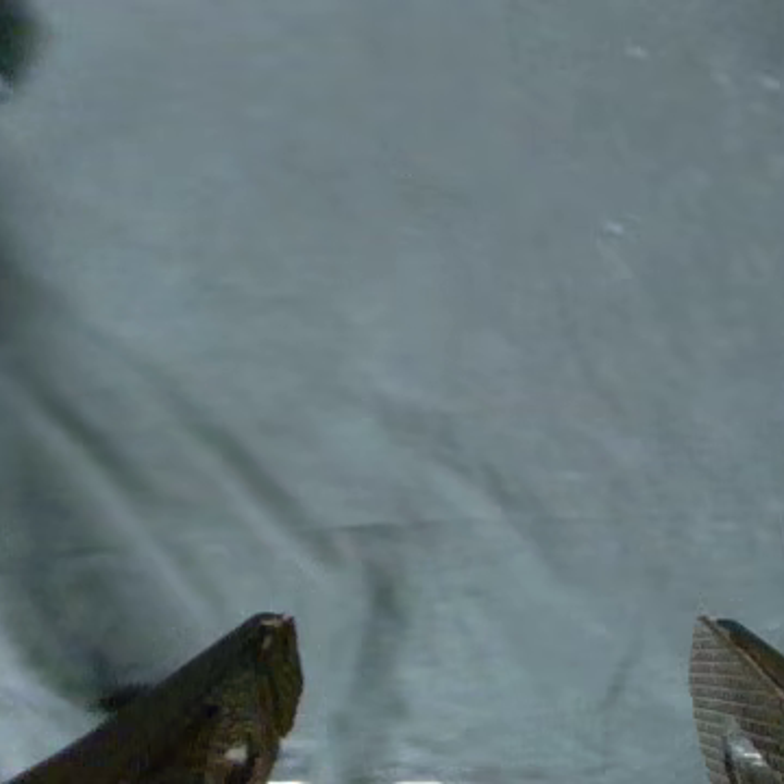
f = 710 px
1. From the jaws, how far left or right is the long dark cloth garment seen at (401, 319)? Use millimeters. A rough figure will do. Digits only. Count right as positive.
-37
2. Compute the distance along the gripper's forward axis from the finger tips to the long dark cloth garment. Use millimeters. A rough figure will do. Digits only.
185
